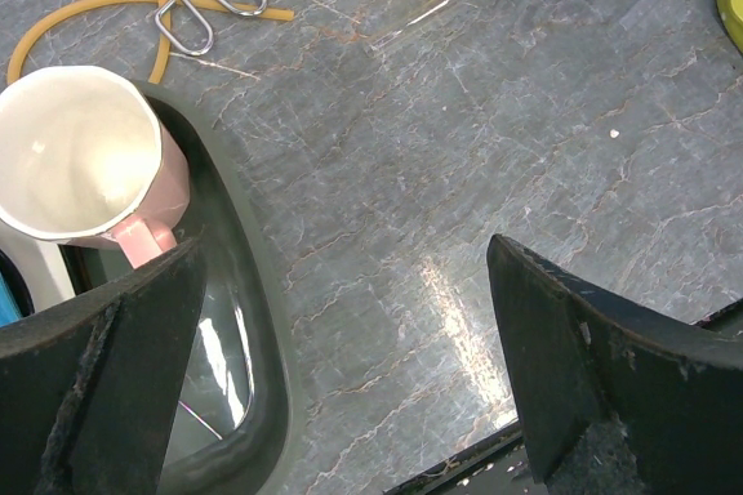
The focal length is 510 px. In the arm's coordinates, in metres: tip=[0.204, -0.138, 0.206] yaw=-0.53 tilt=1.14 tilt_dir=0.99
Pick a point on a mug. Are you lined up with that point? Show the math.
Mug: pixel (63, 152)
Spot straight below the gripper: (320, 289)
Gap right in the picture ≈ -0.135 m
Gap up in the picture ≈ 0.062 m
Picture right, in the arm's axes = (cos(yaw), sin(yaw)) = (cos(-0.53), sin(-0.53)) = (0.863, -0.506)
Picture up, in the arm's axes = (-sin(yaw), cos(yaw)) = (0.506, 0.863)
Move = gap right × picture right + gap up × picture up = -0.135 × (0.863, -0.506) + 0.062 × (0.506, 0.863) = (-0.085, 0.122) m
New position = tip + move = (0.204, -0.138) + (-0.085, 0.122) = (0.119, -0.016) m
Distance to move = √((-0.085)² + 0.122²) = 0.149 m
Lined up (within 0.02 m)? 0.149 ≥ 0.02, so no
